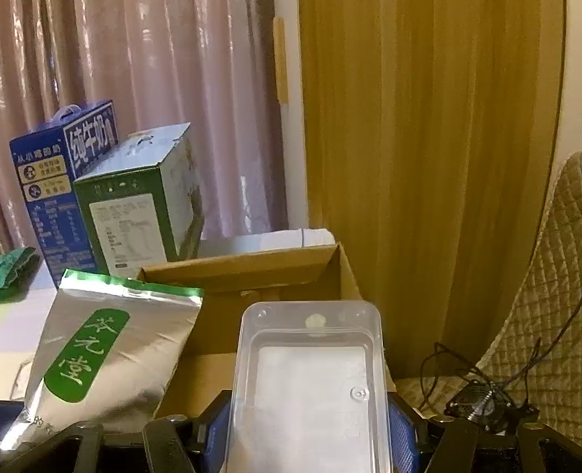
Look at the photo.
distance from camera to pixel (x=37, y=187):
0.493 meters
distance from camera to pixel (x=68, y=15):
1.192 meters
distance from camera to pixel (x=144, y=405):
0.147 meters
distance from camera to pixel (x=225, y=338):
0.454 meters
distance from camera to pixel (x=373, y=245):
0.766 meters
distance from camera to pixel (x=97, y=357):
0.149 meters
